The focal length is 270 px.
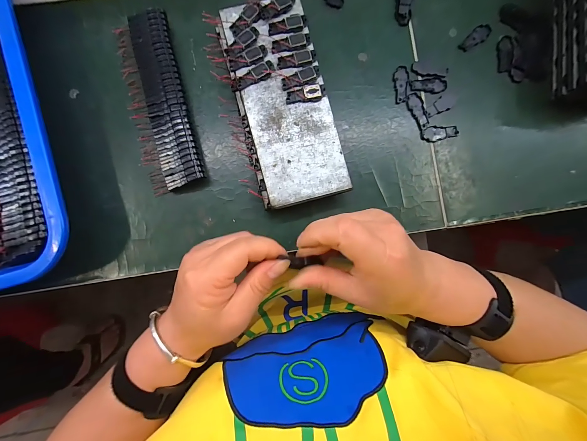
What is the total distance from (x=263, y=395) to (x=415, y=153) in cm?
26.5

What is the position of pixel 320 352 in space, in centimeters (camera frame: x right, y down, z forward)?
(2.3, 11.0, 22.4)

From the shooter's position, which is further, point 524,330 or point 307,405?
point 524,330

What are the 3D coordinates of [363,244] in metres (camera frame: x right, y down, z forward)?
(0.044, 0.015, 0.168)

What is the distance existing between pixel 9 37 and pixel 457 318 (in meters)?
0.445

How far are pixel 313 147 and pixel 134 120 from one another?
182 millimetres

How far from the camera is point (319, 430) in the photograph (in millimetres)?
183

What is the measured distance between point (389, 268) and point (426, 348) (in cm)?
11.1

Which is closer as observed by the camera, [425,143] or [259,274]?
[259,274]

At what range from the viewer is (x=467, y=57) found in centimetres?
29.5

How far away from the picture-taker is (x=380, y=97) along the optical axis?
0.287m

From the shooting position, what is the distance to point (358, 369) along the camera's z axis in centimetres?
20.8

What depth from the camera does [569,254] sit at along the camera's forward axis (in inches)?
25.26

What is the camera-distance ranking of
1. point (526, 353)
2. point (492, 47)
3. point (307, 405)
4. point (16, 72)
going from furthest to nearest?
point (492, 47)
point (526, 353)
point (16, 72)
point (307, 405)

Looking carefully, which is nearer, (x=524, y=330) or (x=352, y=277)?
(x=352, y=277)

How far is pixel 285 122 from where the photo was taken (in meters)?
0.252

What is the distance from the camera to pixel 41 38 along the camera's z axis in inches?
10.88

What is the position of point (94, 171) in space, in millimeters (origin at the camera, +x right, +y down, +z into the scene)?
(-200, -50, 267)

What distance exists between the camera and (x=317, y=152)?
253 mm

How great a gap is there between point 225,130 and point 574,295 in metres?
0.919

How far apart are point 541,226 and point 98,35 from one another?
3.175 feet

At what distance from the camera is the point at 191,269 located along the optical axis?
0.183 meters

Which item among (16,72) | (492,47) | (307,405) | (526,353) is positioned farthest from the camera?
(492,47)
